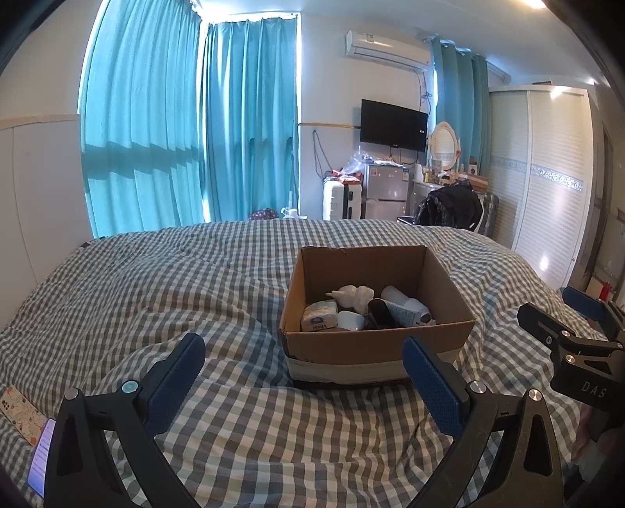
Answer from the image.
> Which is nearer to us in this shot, the surface at [374, 398] or the checked bedspread at [195, 297]?
the surface at [374, 398]
> Please estimate how far the small white case at [350, 320] lies from the checked bedspread at [195, 297].
24.5 centimetres
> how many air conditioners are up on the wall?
just one
> delta depth the tissue pack at [319, 315] vs the open cardboard box at [374, 344]?
10.2 centimetres
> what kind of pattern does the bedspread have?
it has a dark and white checked pattern.
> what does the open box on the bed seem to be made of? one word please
cardboard
